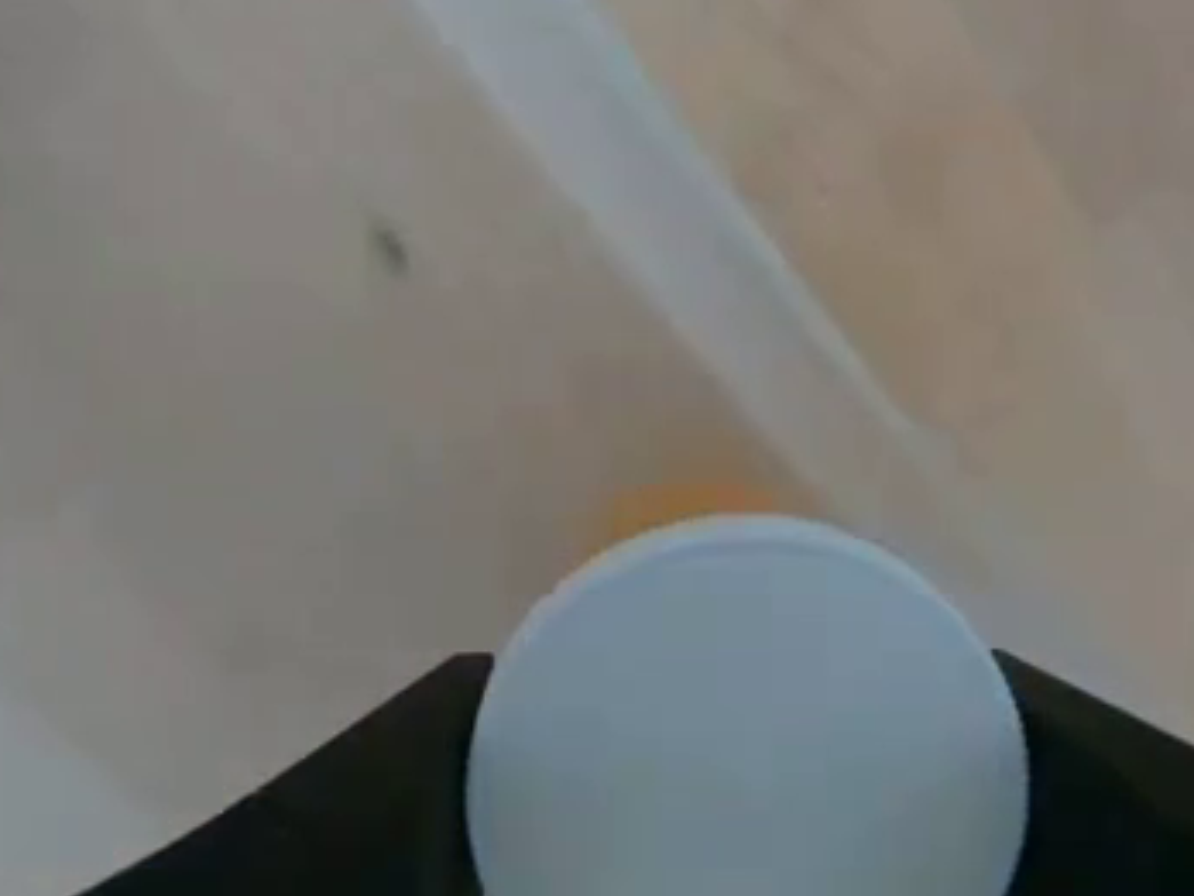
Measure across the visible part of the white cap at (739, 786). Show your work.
Real size ~ 4.3 cm
Opposite edges: (468, 786), (1024, 786)
Size in pixels = 1024 - 468 = 556 px
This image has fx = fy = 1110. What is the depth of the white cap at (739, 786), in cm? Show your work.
Depth = focal length * real size / size in pixels = 1110 * 4.3 / 556 = 8.6 cm
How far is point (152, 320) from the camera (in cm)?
14.8
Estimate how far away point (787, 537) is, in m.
0.08
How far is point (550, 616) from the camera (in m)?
0.08
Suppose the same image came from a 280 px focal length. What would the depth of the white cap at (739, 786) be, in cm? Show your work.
Depth = focal length * real size / size in pixels = 280 * 4.3 / 556 = 2.2 cm
